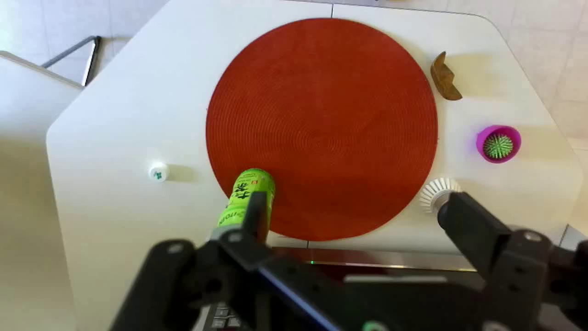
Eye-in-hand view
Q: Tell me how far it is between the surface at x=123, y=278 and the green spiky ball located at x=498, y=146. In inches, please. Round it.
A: 28
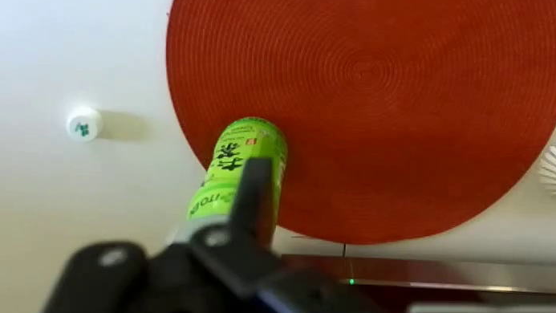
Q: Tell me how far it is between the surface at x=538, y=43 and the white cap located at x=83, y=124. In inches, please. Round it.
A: 17
